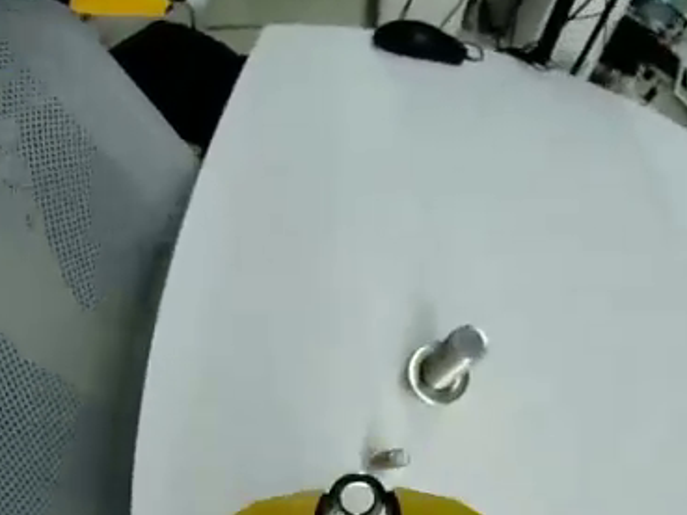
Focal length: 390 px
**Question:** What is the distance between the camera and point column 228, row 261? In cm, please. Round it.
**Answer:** 26 cm.

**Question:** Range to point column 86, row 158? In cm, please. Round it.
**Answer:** 21 cm.

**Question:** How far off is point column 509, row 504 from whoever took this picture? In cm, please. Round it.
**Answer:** 18 cm.

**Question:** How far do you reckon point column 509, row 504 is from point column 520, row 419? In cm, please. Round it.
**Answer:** 5 cm.

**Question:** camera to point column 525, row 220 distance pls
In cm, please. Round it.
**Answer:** 30 cm.

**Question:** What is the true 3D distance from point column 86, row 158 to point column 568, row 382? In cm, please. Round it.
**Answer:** 35 cm.

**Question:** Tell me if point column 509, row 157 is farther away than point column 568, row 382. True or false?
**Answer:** True.

